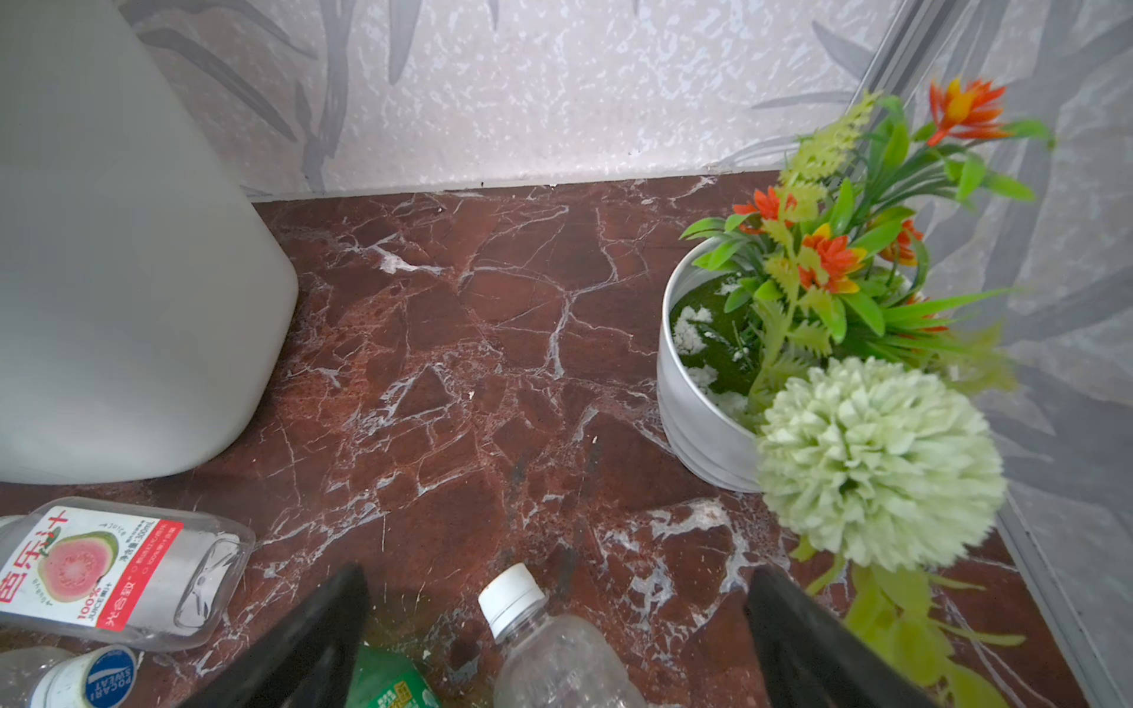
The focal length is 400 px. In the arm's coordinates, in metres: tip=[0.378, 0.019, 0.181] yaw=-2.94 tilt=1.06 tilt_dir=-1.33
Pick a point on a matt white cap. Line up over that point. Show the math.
Matt white cap: at (513, 593)
Going straight down, the gripper lands at: (567, 615)
Error right in the picture ≈ -0.028 m
Error up in the picture ≈ 0.010 m
Picture right, in the arm's axes = (cos(yaw), sin(yaw)) = (cos(-2.94), sin(-2.94)) = (-0.980, -0.200)
Picture up, in the arm's axes = (-sin(yaw), cos(yaw)) = (0.200, -0.980)
Move = error right × picture right + error up × picture up = -0.028 × (-0.980, -0.200) + 0.010 × (0.200, -0.980) = (0.029, -0.004) m
New position = tip + move = (0.378, 0.019) + (0.029, -0.004) = (0.407, 0.015) m
Distance to move = √(0.029² + (-0.004)²) = 0.029 m
Lined up before moving (within 0.02 m)? 0.029 ≥ 0.02, so no
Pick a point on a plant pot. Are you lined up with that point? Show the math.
Plant pot: at (714, 443)
Going straight down, the gripper lands at: (567, 615)
Error right in the picture ≈ 0.075 m
Error up in the picture ≈ 0.064 m
Picture right, in the arm's axes = (cos(yaw), sin(yaw)) = (cos(-2.94), sin(-2.94)) = (-0.980, -0.200)
Picture up, in the arm's axes = (-sin(yaw), cos(yaw)) = (0.200, -0.980)
Move = error right × picture right + error up × picture up = 0.075 × (-0.980, -0.200) + 0.064 × (0.200, -0.980) = (-0.061, -0.078) m
New position = tip + move = (0.378, 0.019) + (-0.061, -0.078) = (0.317, -0.059) m
Distance to move = √((-0.061)² + (-0.078)²) = 0.099 m
Lined up (within 0.02 m)? 0.099 ≥ 0.02, so no
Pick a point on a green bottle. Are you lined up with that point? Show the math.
Green bottle: at (387, 684)
Going straight down, the gripper lands at: (567, 615)
Error right in the picture ≈ -0.087 m
Error up in the picture ≈ -0.025 m
Picture right, in the arm's axes = (cos(yaw), sin(yaw)) = (cos(-2.94), sin(-2.94)) = (-0.980, -0.200)
Picture up, in the arm's axes = (-sin(yaw), cos(yaw)) = (0.200, -0.980)
Move = error right × picture right + error up × picture up = -0.087 × (-0.980, -0.200) + (-0.025) × (0.200, -0.980) = (0.080, 0.042) m
New position = tip + move = (0.378, 0.019) + (0.080, 0.042) = (0.458, 0.061) m
Distance to move = √(0.080² + 0.042²) = 0.090 m
Lined up (within 0.02 m)? 0.090 ≥ 0.02, so no
